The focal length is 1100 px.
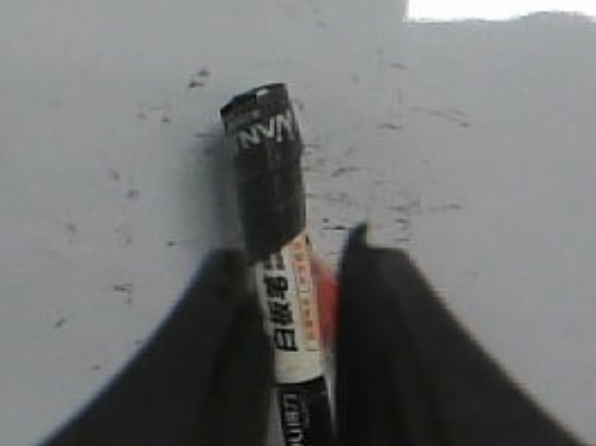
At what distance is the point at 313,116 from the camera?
32.5 cm

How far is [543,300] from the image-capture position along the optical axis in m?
0.33

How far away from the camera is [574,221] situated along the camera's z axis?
1.076ft

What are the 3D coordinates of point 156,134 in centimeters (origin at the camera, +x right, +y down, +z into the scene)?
(-4.2, -2.6, 32.7)

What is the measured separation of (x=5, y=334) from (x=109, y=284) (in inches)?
1.34

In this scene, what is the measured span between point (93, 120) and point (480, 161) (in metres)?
0.12

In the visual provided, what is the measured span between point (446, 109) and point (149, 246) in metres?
0.10

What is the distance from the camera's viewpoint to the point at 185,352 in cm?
9.9

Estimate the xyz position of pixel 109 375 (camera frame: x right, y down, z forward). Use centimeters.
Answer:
(-5.6, 4.4, 33.9)

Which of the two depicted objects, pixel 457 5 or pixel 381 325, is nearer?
pixel 381 325

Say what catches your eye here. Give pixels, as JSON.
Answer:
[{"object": "marker", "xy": [284, 305]}]

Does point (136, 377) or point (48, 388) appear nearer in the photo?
point (136, 377)

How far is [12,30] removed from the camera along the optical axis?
32.5 cm

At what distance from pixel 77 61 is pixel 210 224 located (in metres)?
0.06

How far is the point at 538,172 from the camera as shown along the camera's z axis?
326mm

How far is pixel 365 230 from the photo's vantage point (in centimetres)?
33.0

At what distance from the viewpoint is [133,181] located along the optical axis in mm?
330
